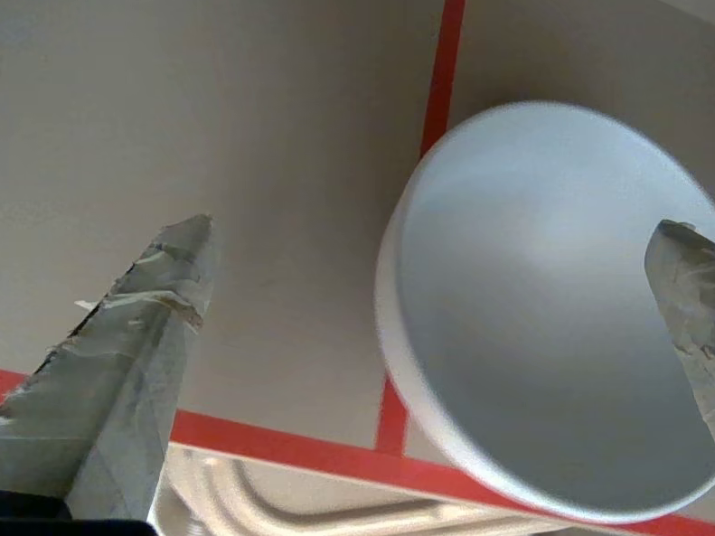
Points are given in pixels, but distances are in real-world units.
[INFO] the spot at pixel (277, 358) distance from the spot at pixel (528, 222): 95 mm
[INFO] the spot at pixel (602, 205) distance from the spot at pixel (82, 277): 166 mm
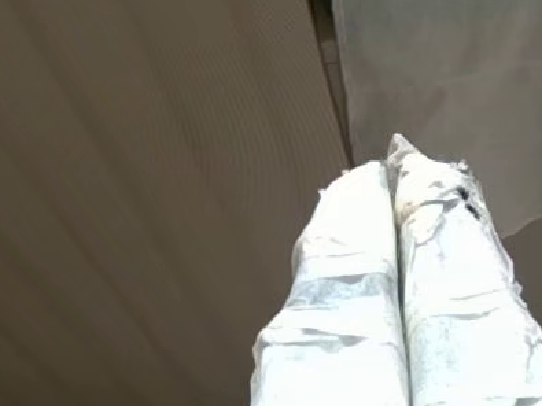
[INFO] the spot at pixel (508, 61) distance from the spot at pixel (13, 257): 310 mm
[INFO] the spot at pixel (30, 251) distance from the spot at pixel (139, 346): 137 mm
